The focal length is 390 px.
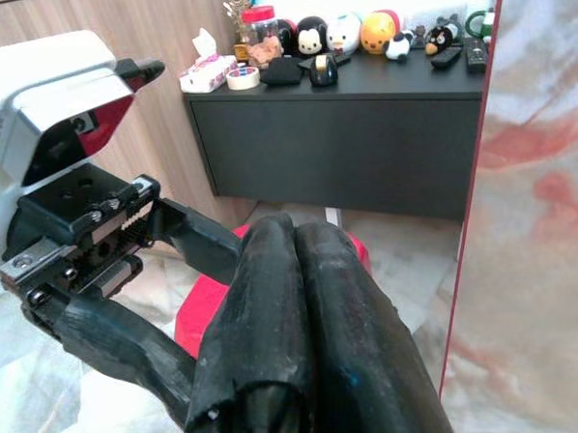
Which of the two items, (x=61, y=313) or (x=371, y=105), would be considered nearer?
(x=61, y=313)

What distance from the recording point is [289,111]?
3.184 feet

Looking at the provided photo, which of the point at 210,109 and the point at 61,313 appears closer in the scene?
the point at 61,313

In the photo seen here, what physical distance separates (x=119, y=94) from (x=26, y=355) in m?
1.311

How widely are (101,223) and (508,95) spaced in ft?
0.694

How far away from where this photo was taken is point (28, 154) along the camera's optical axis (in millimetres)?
128

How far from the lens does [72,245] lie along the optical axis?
14.7 cm

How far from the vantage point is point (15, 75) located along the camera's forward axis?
119mm

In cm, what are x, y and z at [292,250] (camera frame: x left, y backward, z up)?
(-0.1, -7.8, -0.7)

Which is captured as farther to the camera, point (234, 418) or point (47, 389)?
point (47, 389)

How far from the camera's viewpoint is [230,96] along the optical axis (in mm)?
1009

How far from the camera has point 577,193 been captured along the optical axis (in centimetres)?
22.8

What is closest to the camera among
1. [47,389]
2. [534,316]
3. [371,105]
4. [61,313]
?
[61,313]

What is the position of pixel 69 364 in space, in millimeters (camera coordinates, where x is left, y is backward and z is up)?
(615, -1092, -415)

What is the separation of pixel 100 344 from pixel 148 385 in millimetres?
23

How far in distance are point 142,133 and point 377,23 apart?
686mm

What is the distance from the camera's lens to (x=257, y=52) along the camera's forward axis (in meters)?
1.125

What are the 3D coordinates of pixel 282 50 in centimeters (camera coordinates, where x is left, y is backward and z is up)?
(1.9, -116.1, 49.3)

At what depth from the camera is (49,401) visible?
101.0 centimetres

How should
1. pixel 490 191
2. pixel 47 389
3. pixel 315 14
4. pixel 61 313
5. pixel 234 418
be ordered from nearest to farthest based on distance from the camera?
pixel 234 418
pixel 61 313
pixel 490 191
pixel 47 389
pixel 315 14

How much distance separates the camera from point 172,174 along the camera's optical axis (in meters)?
1.077

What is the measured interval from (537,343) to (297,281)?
1.011ft

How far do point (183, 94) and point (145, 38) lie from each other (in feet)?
0.567
